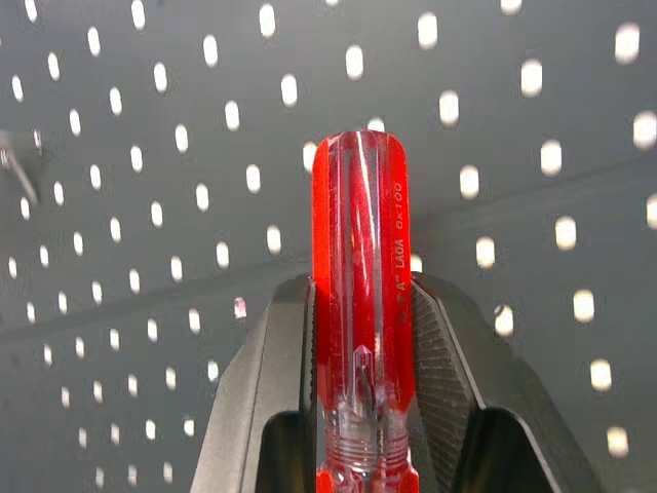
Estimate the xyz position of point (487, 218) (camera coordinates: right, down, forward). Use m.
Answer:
(0.051, -0.010, 0.131)

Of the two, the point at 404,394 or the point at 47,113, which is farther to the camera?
the point at 47,113

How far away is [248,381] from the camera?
0.063m

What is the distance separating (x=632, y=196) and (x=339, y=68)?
9.9cm

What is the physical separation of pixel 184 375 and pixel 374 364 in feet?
0.415

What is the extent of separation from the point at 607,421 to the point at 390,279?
101 millimetres

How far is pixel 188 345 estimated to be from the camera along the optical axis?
17.9 centimetres

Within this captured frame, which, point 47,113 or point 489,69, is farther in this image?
point 47,113

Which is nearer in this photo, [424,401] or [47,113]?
[424,401]

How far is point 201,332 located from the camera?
0.577 ft

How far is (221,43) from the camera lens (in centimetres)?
14.9

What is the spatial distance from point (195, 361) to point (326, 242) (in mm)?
116

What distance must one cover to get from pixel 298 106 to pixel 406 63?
0.040 meters

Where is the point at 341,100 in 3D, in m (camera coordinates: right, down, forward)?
(0.004, -0.051, 0.139)

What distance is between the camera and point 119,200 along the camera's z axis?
6.99 inches

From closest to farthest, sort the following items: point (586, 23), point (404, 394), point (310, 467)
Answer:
point (310, 467) → point (404, 394) → point (586, 23)

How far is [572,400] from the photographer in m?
0.132

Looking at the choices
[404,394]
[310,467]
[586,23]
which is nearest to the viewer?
[310,467]

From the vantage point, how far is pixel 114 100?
0.554 feet

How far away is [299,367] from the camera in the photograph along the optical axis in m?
0.063

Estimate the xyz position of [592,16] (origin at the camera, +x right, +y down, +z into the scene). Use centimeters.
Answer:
(7.4, -6.5, 11.1)

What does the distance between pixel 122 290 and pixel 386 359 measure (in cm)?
14.7

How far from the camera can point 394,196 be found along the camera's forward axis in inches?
3.59
